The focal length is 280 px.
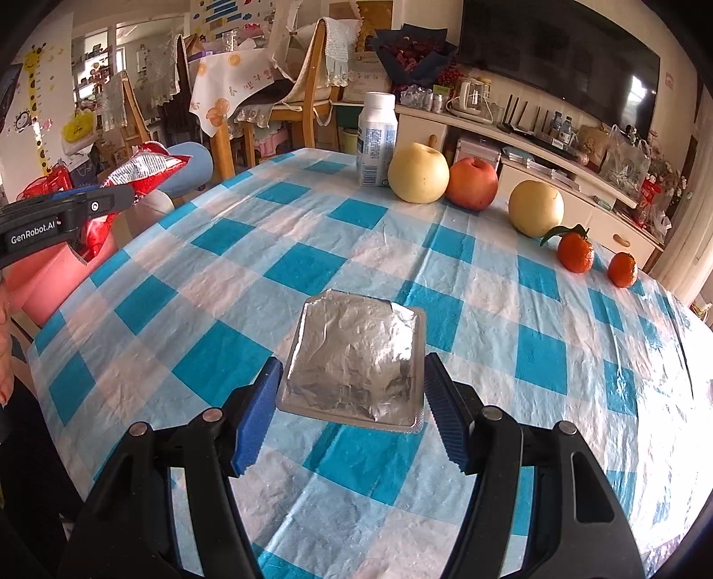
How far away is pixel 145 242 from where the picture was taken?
0.25 meters

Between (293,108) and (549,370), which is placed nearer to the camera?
(549,370)

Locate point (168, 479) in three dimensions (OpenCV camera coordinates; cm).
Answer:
(-5.2, 5.3, 5.0)

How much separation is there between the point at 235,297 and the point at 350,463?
0.15 meters

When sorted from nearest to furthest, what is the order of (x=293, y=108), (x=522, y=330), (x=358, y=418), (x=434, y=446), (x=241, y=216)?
(x=358, y=418)
(x=434, y=446)
(x=522, y=330)
(x=241, y=216)
(x=293, y=108)

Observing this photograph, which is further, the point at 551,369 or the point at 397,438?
the point at 551,369

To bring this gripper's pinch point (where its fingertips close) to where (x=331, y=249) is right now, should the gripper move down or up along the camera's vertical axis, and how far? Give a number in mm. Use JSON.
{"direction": "up", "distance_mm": 76}

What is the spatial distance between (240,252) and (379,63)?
1.50m

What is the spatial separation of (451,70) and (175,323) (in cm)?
160.5

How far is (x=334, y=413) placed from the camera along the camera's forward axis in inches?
3.77

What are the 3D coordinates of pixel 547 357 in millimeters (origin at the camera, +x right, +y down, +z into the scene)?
(164, 56, 182)

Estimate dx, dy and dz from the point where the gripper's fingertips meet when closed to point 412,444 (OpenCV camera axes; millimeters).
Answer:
(34, 54, 10)

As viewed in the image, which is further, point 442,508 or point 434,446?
point 434,446

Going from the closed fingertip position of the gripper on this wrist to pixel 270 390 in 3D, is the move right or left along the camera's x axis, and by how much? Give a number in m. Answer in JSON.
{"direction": "left", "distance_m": 0.031}

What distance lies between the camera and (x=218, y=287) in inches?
8.54

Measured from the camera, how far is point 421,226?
0.30m

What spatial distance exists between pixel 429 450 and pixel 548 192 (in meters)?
0.32

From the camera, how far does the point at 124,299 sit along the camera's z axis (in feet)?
0.65

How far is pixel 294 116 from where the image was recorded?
1140 mm

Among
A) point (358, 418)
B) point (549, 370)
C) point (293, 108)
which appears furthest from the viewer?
point (293, 108)

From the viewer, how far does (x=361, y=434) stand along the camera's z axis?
14.3 centimetres

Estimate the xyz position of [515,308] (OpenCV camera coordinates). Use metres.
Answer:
(0.150, 0.016, 0.219)

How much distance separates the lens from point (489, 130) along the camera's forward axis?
1001 mm

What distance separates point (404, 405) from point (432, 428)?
0.07 meters

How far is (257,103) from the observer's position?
3.693 feet

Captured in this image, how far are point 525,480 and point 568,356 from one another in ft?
0.40

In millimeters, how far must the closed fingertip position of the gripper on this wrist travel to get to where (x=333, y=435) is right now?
50
